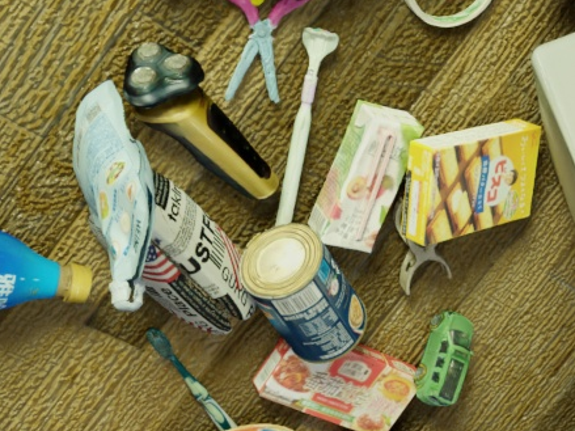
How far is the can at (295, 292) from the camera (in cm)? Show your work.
Endpoints: (261, 232), (344, 353)
Physical span ~ 12.5 cm
Span in the image = sqrt((344 - 261)**2 + (353 - 232)**2) = 147 px
Focal length ~ 1200 px
Depth = focal length * physical span / span in the image = 1200 * 12.5 / 147 = 102.0 cm
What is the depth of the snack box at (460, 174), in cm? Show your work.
Endpoints: (406, 182), (534, 182)
Physical span ~ 11.1 cm
Span in the image = 534 - 406 = 128 px
Depth = focal length * physical span / span in the image = 1200 * 11.1 / 128 = 104.1 cm
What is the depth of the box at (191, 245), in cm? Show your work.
Endpoints: (153, 175), (225, 334)
Physical span ~ 14.2 cm
Span in the image = sqrt((225 - 153)**2 + (334 - 175)**2) = 175 px
Depth = focal length * physical span / span in the image = 1200 * 14.2 / 175 = 97.4 cm
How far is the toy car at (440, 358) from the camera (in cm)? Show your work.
Endpoints: (458, 312), (432, 406)
Physical span ~ 9.2 cm
Span in the image = sqrt((458 - 432)**2 + (406 - 312)**2) = 98 px
Depth = focal length * physical span / span in the image = 1200 * 9.2 / 98 = 112.7 cm
